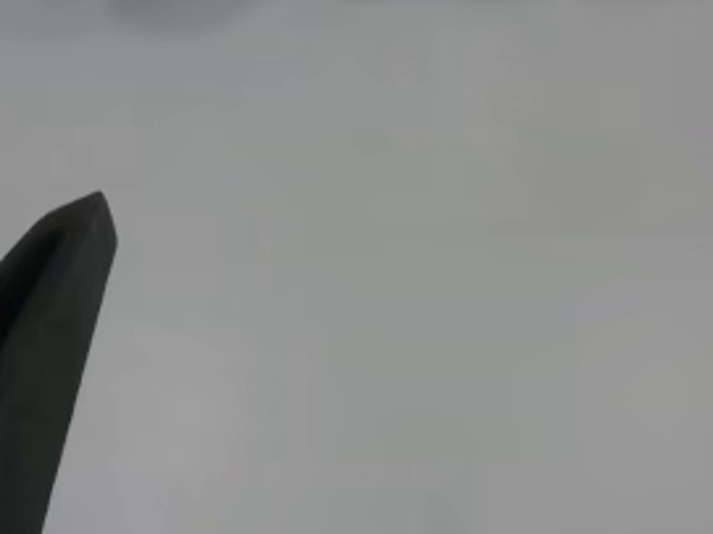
Which is the closer of the two, the spot at (82, 114) or the spot at (535, 372)?

the spot at (535, 372)

How far off is the spot at (695, 132) from whoever took this picture?

369 mm

depth of the spot at (582, 272)

311 mm

the spot at (645, 316) or the spot at (480, 61) nearer to camera

the spot at (645, 316)

